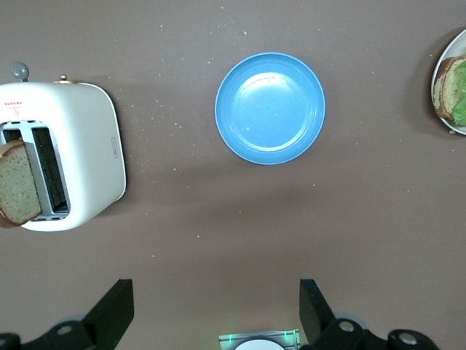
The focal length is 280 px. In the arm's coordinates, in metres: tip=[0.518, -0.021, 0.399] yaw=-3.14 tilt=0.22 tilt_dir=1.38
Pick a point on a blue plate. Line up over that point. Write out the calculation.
Blue plate: pixel (271, 100)
Where the gripper would land: (238, 148)
Error right in the image ≈ 0.061 m
Error up in the image ≈ 0.088 m
Image right, in the arm's axes = (cos(yaw), sin(yaw)) = (cos(-3.14), sin(-3.14)) = (-1.000, -0.002)
Image up, in the arm's axes = (-sin(yaw), cos(yaw)) = (0.002, -1.000)
Move = error right × image right + error up × image up = 0.061 × (-1.000, -0.002) + 0.088 × (0.002, -1.000) = (-0.061, -0.088) m
Target = tip + move = (0.518, -0.021) + (-0.061, -0.088) = (0.457, -0.109) m
Length of the move = √((-0.061)² + (-0.088)²) = 0.107 m
Lined up before moving (within 0.02 m)? 0.107 ≥ 0.02, so no
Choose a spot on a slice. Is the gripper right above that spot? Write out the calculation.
Slice: pixel (20, 204)
Where the gripper would land: (238, 148)
Error right in the image ≈ -0.296 m
Error up in the image ≈ -0.037 m
Image right, in the arm's axes = (cos(yaw), sin(yaw)) = (cos(-3.14), sin(-3.14)) = (-1.000, -0.002)
Image up, in the arm's axes = (-sin(yaw), cos(yaw)) = (0.002, -1.000)
Move = error right × image right + error up × image up = -0.296 × (-1.000, -0.002) + (-0.037) × (0.002, -1.000) = (0.296, 0.038) m
Target = tip + move = (0.518, -0.021) + (0.296, 0.038) = (0.814, 0.017) m
Length of the move = √(0.296² + 0.038²) = 0.298 m
Lined up (within 0.02 m)? 0.298 ≥ 0.02, so no
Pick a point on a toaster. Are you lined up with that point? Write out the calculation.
Toaster: pixel (65, 122)
Where the gripper would land: (238, 148)
Error right in the image ≈ -0.238 m
Error up in the image ≈ 0.069 m
Image right, in the arm's axes = (cos(yaw), sin(yaw)) = (cos(-3.14), sin(-3.14)) = (-1.000, -0.002)
Image up, in the arm's axes = (-sin(yaw), cos(yaw)) = (0.002, -1.000)
Move = error right × image right + error up × image up = -0.238 × (-1.000, -0.002) + 0.069 × (0.002, -1.000) = (0.238, -0.069) m
Target = tip + move = (0.518, -0.021) + (0.238, -0.069) = (0.756, -0.090) m
Length of the move = √(0.238² + (-0.069)²) = 0.248 m
Lined up (within 0.02 m)? 0.248 ≥ 0.02, so no
